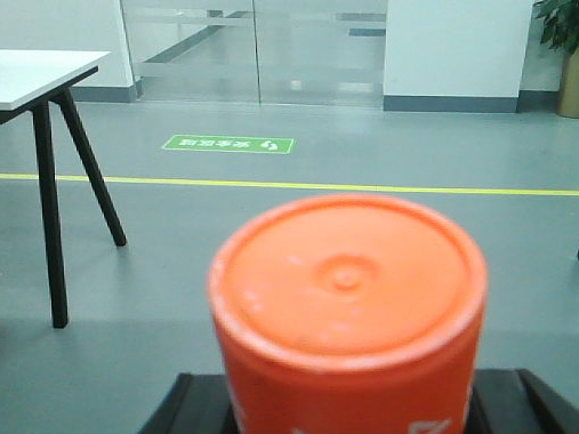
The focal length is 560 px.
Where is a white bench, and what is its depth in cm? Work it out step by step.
Position in the image: (39, 70)
Edges: (41, 50), (68, 310)
Size in pixels = √((68 - 41)² + (310 - 50)²) = 261 px
True size ≈ 90.5 cm
Depth = focal length · true size / size in pixels = 560 · 90.5 / 261 = 194.2 cm
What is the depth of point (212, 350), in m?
1.713
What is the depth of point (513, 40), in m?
3.795
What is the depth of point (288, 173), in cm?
298.7
